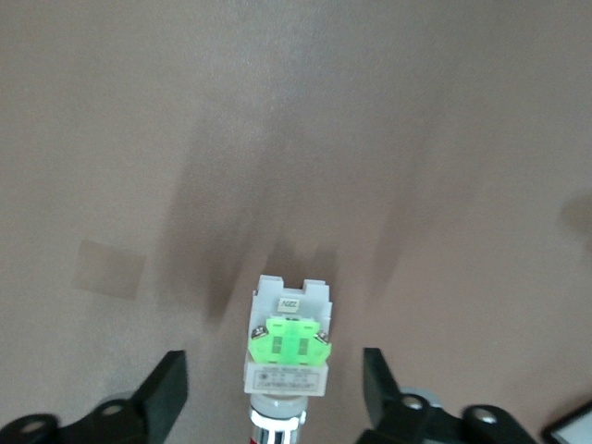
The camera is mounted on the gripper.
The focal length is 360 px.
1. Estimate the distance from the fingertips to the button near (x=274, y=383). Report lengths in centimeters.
~0.9 cm
